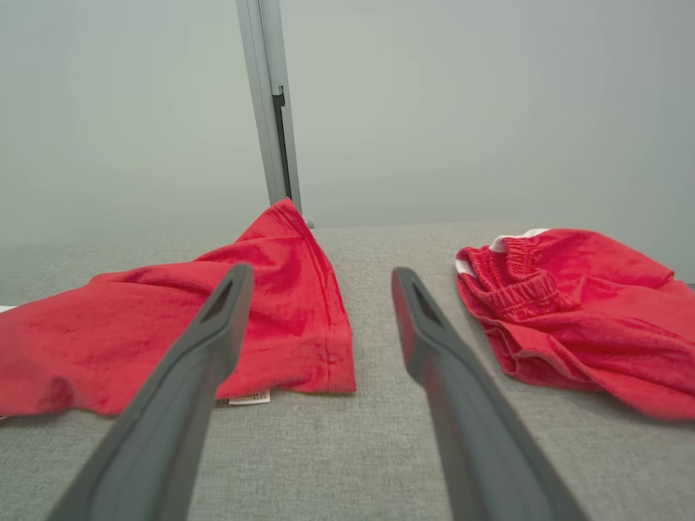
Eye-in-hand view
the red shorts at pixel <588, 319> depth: 21.8 cm
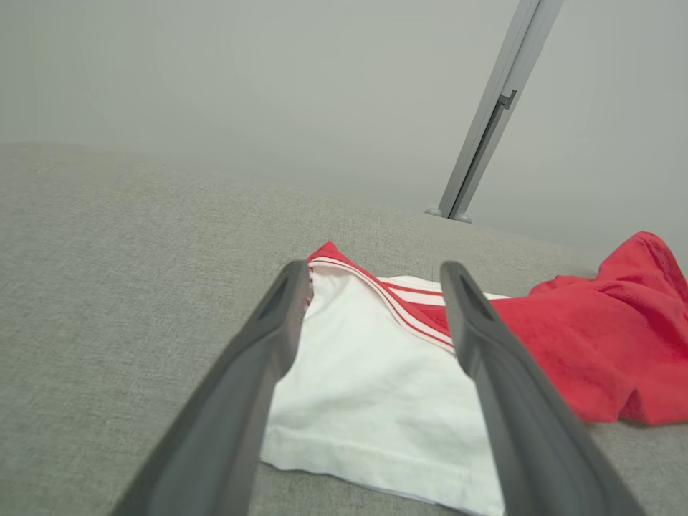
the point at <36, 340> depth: 20.7 cm
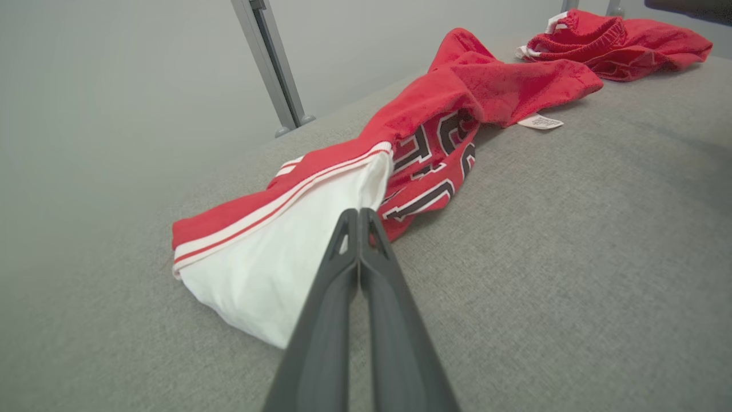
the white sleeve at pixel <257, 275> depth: 14.5 cm
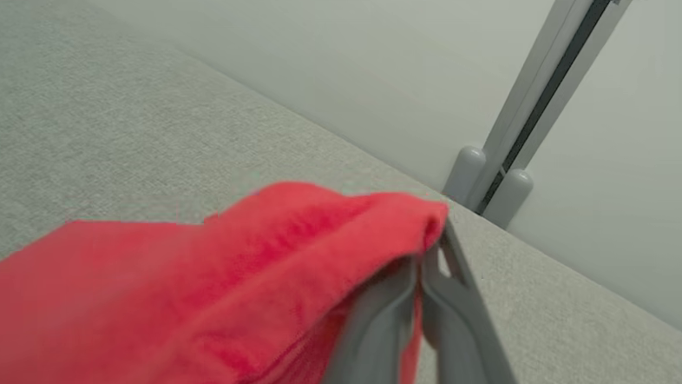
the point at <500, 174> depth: 56.0 cm
